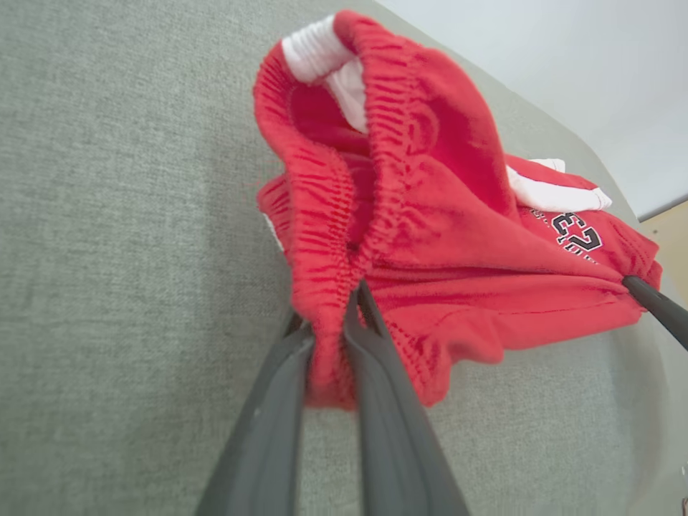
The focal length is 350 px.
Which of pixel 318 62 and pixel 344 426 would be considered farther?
pixel 344 426

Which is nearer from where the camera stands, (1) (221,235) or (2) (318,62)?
(2) (318,62)

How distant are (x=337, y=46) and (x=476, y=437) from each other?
0.153 meters

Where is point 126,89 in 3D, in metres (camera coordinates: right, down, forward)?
(-0.075, -0.058, 0.113)

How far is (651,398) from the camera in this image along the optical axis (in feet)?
0.857

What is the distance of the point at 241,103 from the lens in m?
0.139

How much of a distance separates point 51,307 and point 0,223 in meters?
0.025

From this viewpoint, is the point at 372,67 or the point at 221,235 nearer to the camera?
the point at 372,67

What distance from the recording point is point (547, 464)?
17.0 cm

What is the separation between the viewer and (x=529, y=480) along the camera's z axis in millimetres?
159

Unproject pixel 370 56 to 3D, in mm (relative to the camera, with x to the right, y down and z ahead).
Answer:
(7, -49, 84)

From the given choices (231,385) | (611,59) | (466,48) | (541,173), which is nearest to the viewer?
(231,385)

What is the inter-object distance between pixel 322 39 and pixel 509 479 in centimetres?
18.1

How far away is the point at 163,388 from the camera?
0.091 m

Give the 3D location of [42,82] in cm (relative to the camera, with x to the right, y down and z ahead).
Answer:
(-9.3, -5.5, 9.8)

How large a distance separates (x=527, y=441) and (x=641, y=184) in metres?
1.269

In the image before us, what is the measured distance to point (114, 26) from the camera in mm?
121

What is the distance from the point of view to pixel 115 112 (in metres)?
0.108

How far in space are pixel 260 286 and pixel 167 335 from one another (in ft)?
0.104

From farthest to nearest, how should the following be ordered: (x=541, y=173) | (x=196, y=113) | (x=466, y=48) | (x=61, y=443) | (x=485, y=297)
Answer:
(x=466, y=48) → (x=541, y=173) → (x=485, y=297) → (x=196, y=113) → (x=61, y=443)

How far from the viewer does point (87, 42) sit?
112mm

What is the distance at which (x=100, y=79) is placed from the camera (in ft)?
0.358
